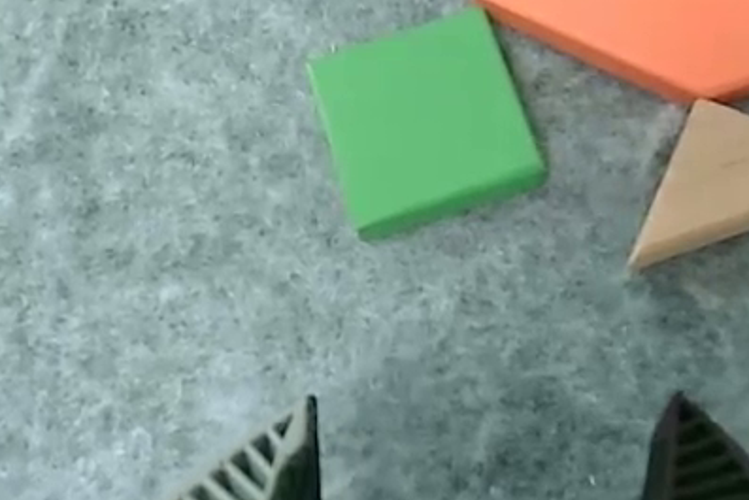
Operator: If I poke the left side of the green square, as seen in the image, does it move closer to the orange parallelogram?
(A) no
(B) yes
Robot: B
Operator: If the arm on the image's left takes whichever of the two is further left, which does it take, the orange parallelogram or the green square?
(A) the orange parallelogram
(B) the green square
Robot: B
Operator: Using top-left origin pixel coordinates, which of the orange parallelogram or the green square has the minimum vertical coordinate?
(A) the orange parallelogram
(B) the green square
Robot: A
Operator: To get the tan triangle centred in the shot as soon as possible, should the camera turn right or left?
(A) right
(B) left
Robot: A
